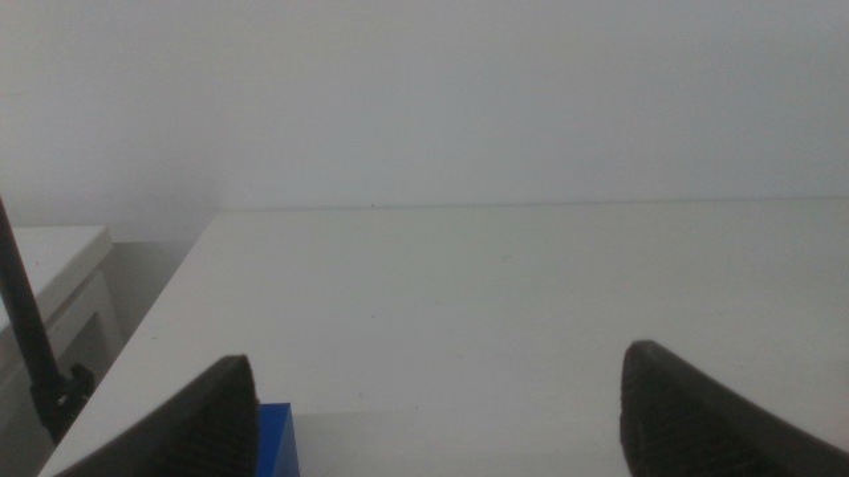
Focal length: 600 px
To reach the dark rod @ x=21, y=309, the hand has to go left.
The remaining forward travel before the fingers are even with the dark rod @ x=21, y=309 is 27.6 centimetres.
